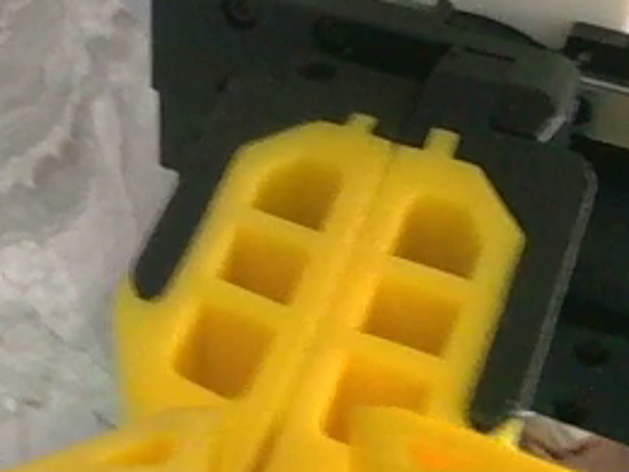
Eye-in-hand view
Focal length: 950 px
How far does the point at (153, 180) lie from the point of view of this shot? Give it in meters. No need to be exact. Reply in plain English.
The point at (153, 180) appears at a camera distance of 0.59 m.
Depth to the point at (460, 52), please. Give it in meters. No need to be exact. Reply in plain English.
Measured from the camera, the point at (460, 52) is 0.14 m away.
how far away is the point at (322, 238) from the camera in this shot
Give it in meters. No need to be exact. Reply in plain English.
As far as I can tell, the point at (322, 238) is 0.12 m from the camera.
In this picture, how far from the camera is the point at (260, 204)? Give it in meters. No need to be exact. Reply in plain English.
The point at (260, 204) sits 0.13 m from the camera.
